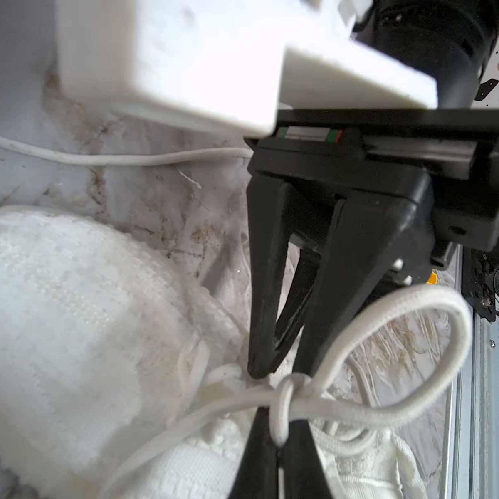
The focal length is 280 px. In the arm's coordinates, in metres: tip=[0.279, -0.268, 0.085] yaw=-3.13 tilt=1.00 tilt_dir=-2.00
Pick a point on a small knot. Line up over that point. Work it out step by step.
Small knot: at (295, 380)
Going straight down, the gripper lands at: (280, 418)
Offset right in the image ≈ -0.007 m (measured parallel to the ground, though from here the point appears right of the landing spot)
Offset up in the image ≈ 0.010 m
Image right, in the arm's axes = (cos(yaw), sin(yaw)) = (cos(-3.13), sin(-3.13)) = (-1.000, -0.012)
Image up, in the arm's axes = (-sin(yaw), cos(yaw)) = (0.012, -1.000)
Move = offset right * image right + offset up * image up = -0.007 * (-1.000, -0.012) + 0.010 * (0.012, -1.000) = (0.007, -0.010) m
Target = tip + move = (0.279, -0.268) + (0.007, -0.010) = (0.286, -0.278) m
Distance to move = sqrt(0.007^2 + (-0.010)^2) = 0.012 m
Lined up already (within 0.02 m)? 0.012 < 0.02, so yes
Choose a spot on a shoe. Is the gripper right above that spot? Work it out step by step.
Shoe: at (81, 342)
Going straight down, the gripper lands at: (280, 418)
Offset right in the image ≈ -0.061 m
Offset up in the image ≈ 0.023 m
Image right, in the arm's axes = (cos(yaw), sin(yaw)) = (cos(-3.13), sin(-3.13)) = (-1.000, -0.012)
Image up, in the arm's axes = (-sin(yaw), cos(yaw)) = (0.012, -1.000)
Move = offset right * image right + offset up * image up = -0.061 * (-1.000, -0.012) + 0.023 * (0.012, -1.000) = (0.061, -0.022) m
Target = tip + move = (0.279, -0.268) + (0.061, -0.022) = (0.340, -0.290) m
Distance to move = sqrt(0.061^2 + (-0.022)^2) = 0.065 m
Lined up (within 0.02 m)? 0.065 >= 0.02, so no
